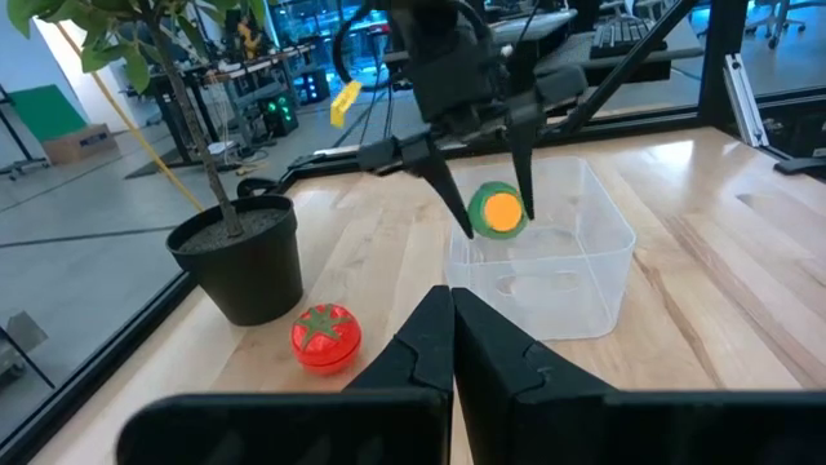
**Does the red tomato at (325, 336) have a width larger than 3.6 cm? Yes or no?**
Yes

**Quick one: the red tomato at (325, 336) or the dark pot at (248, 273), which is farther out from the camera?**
The dark pot

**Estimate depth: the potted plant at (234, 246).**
Approx. 35.5 cm

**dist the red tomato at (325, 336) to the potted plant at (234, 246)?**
Approx. 11.5 cm

